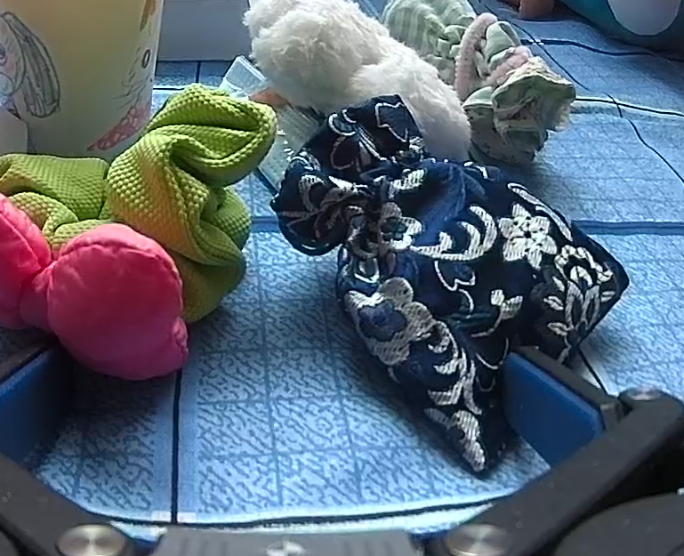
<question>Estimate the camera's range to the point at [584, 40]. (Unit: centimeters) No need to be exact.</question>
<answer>44</answer>
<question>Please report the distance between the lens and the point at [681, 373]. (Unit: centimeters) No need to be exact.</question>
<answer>18</answer>
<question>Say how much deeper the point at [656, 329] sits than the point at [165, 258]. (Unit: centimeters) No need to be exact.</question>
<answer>7</answer>
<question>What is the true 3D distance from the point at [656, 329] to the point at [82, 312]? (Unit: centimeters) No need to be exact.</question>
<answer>17</answer>
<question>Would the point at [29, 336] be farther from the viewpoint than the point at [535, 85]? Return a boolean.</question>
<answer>false</answer>
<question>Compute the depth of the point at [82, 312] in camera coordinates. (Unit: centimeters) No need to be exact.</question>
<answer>13</answer>
